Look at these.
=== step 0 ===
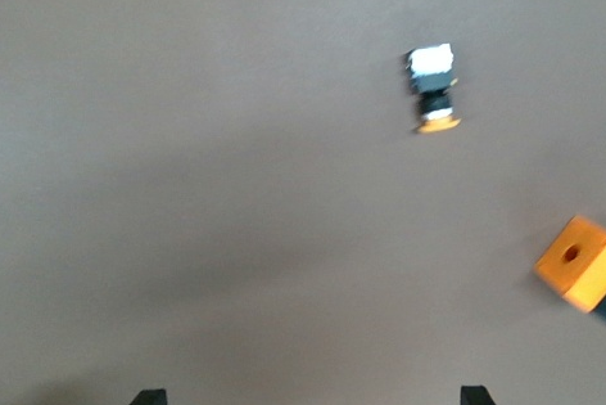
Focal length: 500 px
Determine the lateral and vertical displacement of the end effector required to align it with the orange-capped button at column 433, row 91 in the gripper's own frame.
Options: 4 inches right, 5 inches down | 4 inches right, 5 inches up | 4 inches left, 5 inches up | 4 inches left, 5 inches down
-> 4 inches right, 5 inches up
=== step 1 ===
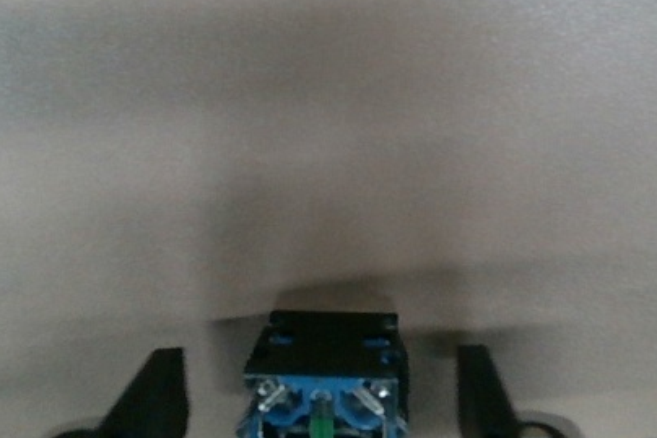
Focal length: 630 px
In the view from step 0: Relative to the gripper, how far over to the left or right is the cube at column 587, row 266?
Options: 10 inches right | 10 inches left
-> 10 inches right
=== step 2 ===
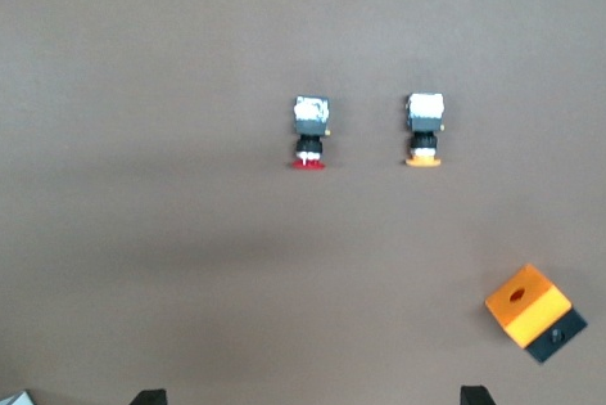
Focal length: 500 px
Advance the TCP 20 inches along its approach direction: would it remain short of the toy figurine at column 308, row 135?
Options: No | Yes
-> No
